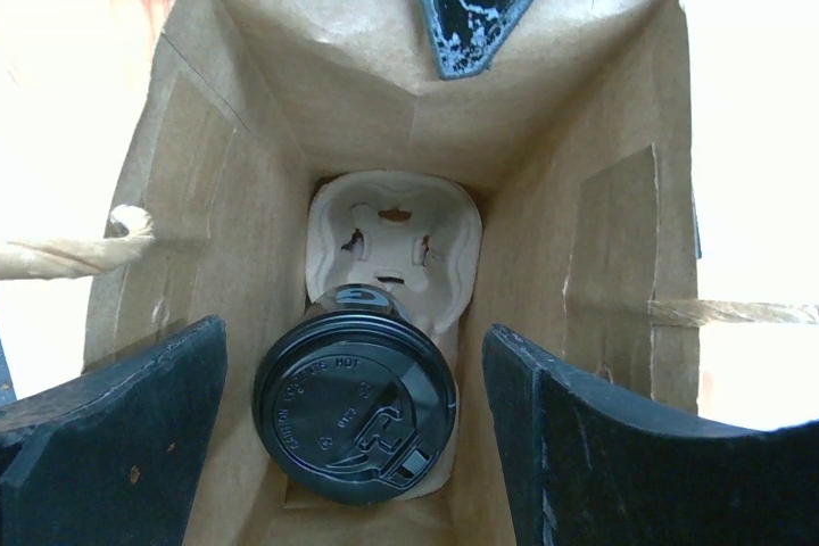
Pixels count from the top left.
Q: how far ahead of the gripper tips is the black-lidded coffee cup near (342, 393) along its axis
I need it in centimetres.
A: 0.6 cm
Q: How far do I need to slide sideways to line up with the black-lidded coffee cup near (342, 393) in centimetres?
A: Left by 0.6 cm
